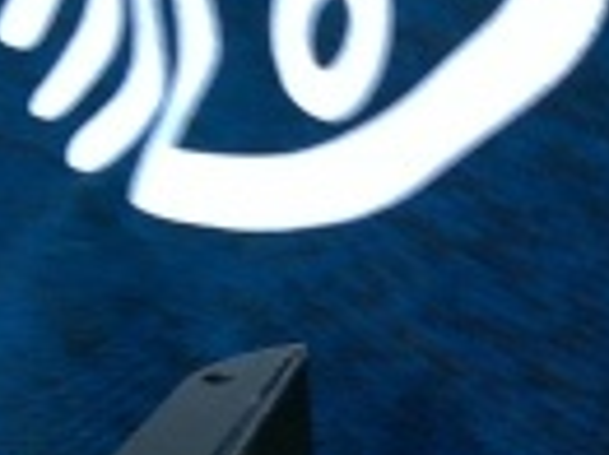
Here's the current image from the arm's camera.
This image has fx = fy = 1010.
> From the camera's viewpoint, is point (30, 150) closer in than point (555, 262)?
no
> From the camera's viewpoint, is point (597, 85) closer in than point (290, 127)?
yes
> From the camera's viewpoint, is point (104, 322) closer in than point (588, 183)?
no
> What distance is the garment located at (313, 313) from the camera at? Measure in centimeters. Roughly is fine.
12
